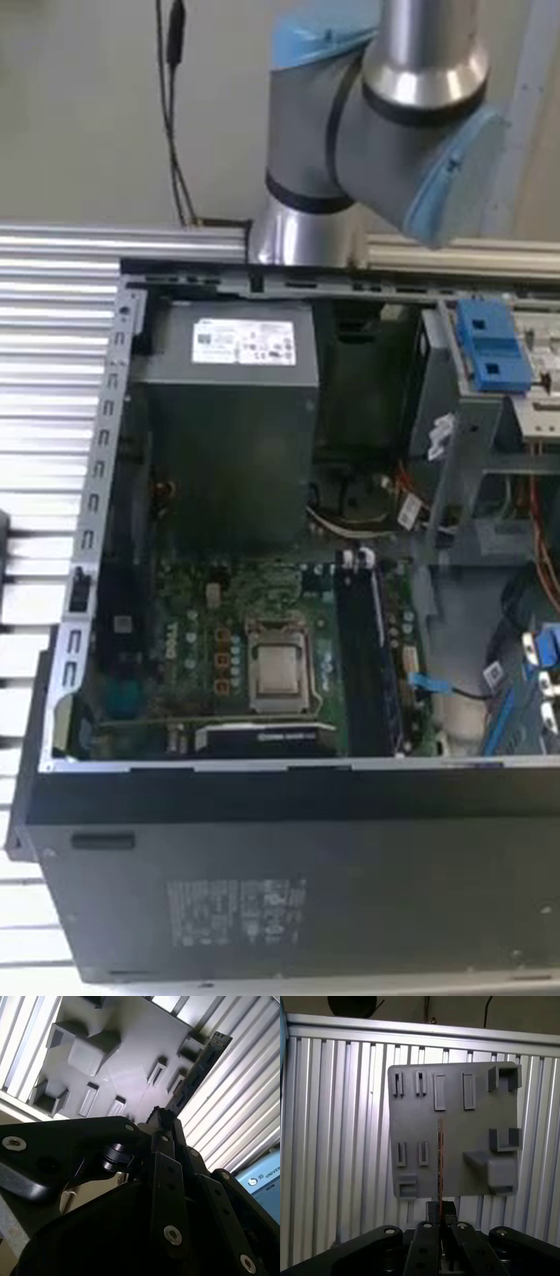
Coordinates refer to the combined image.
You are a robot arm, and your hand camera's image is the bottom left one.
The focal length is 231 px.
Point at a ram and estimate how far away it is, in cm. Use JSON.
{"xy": [200, 1067], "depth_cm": 14.6}
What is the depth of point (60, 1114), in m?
0.385
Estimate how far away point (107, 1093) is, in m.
0.365
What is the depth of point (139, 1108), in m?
0.378
